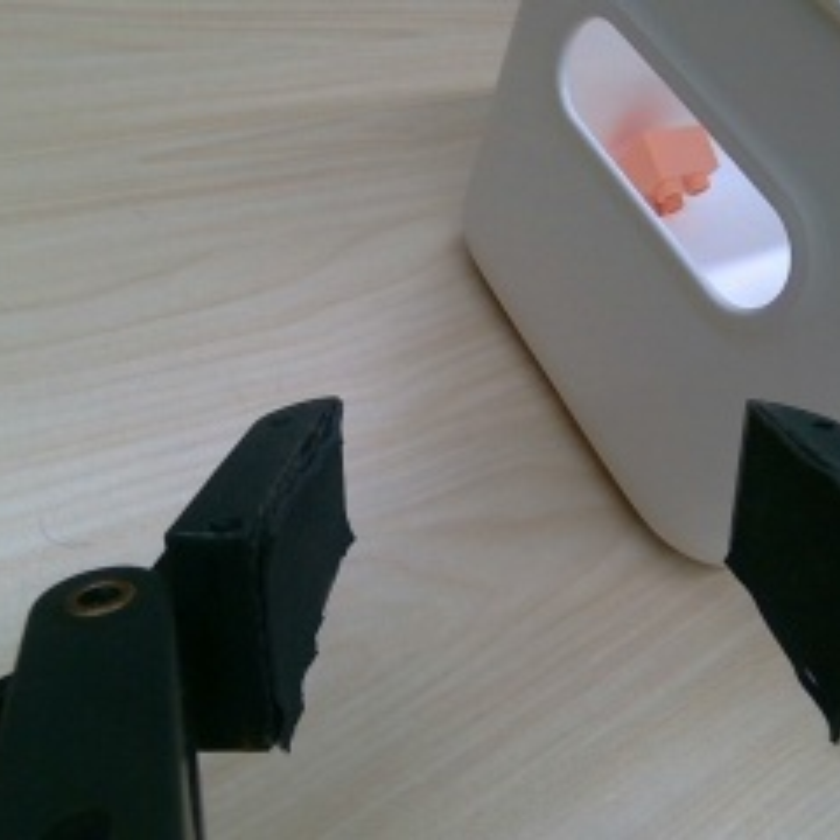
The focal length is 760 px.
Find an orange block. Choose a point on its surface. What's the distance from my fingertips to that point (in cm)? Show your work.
Where the fingertips would meet: at (548, 463), depth ≈ 11.2 cm
Orange block: at (666, 162), depth ≈ 28.8 cm
Ahead = object depth − fingertip depth = 28.8 − 11.2 = 17.6 cm
Right of the fingertips ≈ 6.2 cm
Down from the fingertips ≈ -10.4 cm
Straight-line distance = √(ahead² + right² + down²) = √(17.6² + 6.2² + (-10.4)²) = 21.4 cm
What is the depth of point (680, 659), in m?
0.22
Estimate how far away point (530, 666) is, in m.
0.20
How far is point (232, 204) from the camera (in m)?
0.26
